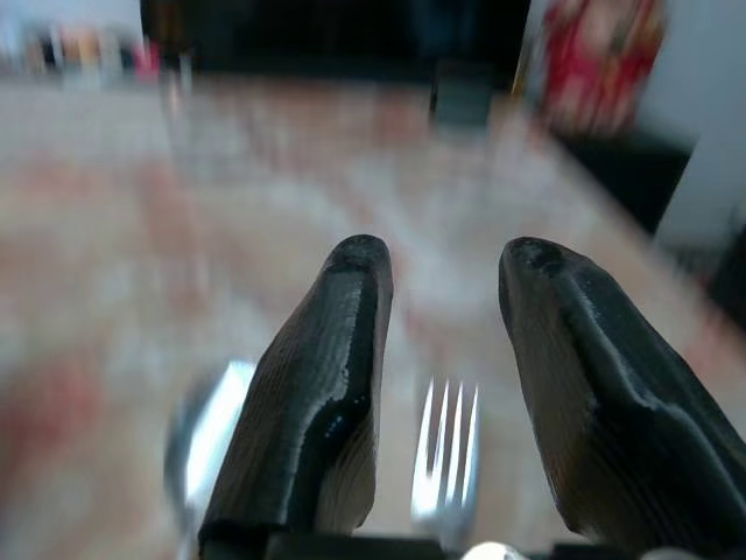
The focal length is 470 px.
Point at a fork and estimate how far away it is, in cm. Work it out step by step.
Position in the image: (445, 464)
Edges: (415, 461), (478, 468)
Apparent size = sqrt((478 - 415)^2 + (468 - 461)^2) = 63 px
Actual size: about 2.4 cm
Depth = focal length * actual size / apparent size = 470 * 2.4 / 63 = 17.9 cm
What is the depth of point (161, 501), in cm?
16.2
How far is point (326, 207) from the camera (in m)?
0.355
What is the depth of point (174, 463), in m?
0.164
